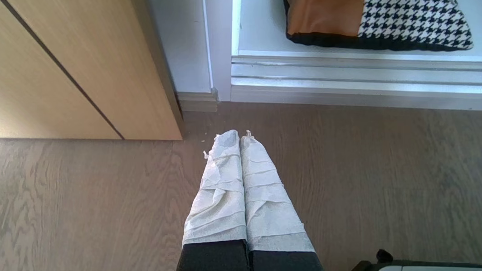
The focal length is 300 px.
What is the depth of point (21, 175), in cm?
76.5
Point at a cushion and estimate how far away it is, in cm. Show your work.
Position in the image: (376, 15)
Endpoints: (286, 19), (466, 19)
Apparent size = 466 - 286 = 180 px
True size ~ 40.0 cm
Distance from the camera = focal length * true size / apparent size = 300 * 40.0 / 180 = 66.7 cm
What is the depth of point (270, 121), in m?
0.81
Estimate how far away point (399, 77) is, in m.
0.75
